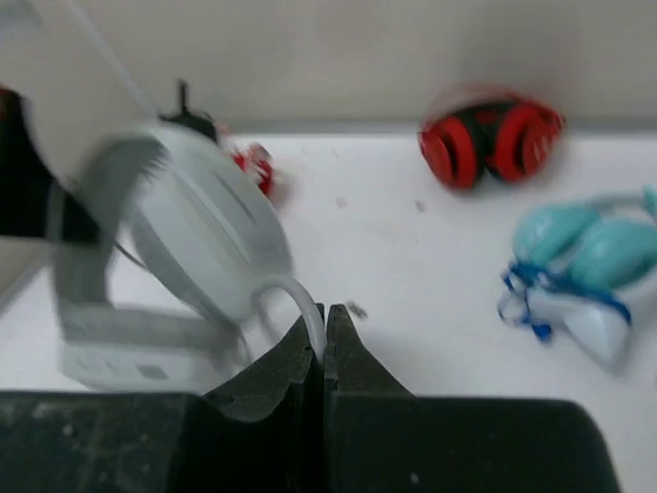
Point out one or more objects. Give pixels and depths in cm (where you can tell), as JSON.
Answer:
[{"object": "headphones", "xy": [181, 235], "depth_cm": 26.0}, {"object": "cable", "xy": [295, 299]}]

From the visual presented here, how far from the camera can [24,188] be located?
0.325m

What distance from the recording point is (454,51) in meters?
0.616

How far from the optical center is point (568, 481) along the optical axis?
2.9cm

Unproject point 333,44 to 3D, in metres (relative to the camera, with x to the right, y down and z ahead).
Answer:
(0.007, -0.299, 0.686)

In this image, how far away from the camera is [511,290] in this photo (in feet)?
1.477

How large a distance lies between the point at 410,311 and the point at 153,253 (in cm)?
29.9

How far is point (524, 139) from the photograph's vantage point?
0.509 meters

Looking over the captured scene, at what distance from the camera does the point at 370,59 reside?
68.1cm

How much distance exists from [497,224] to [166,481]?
1.787 feet

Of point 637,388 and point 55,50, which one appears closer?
point 637,388

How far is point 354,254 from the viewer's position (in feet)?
1.865

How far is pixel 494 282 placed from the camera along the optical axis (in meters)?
0.482

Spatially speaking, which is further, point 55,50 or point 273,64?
point 55,50

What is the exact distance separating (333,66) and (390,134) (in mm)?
139

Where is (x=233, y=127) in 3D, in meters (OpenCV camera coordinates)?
(-0.180, -0.225, 0.885)

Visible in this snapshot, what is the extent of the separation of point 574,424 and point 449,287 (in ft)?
1.569

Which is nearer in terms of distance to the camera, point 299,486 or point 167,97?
point 299,486
